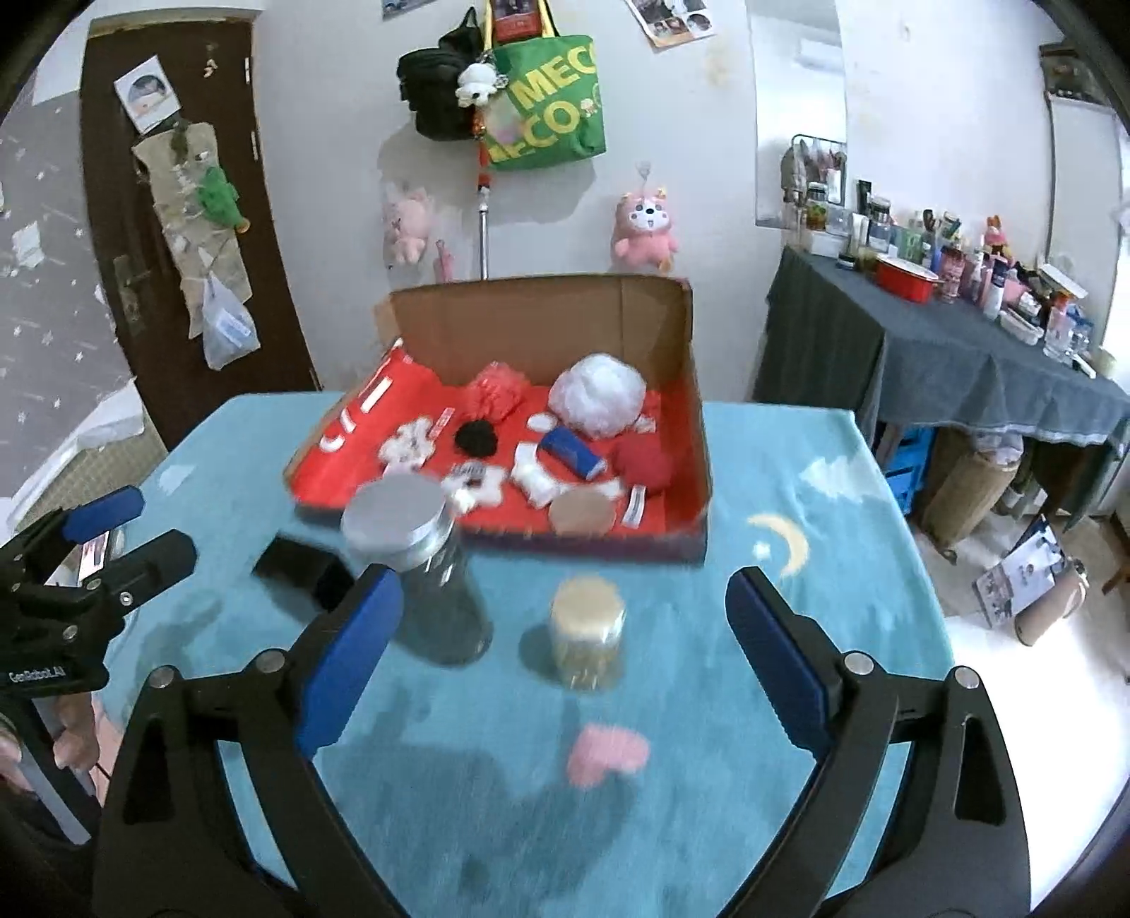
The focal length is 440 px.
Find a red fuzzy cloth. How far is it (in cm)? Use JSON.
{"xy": [500, 387], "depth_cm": 44.1}
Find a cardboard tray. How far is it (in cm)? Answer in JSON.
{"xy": [539, 326], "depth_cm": 48.7}
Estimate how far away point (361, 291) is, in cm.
146.2
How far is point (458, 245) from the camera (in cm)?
130.1
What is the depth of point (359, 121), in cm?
104.4
